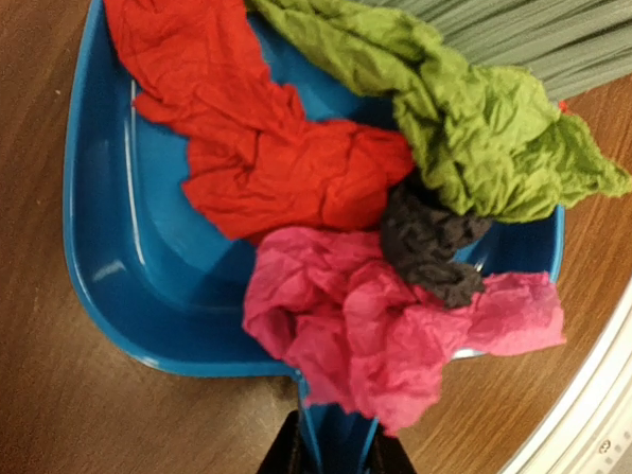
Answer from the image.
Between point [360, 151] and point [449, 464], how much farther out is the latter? Looks like 0.056 m.
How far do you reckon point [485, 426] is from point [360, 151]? I get 0.134 m.
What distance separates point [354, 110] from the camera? 0.087 m, roughly.
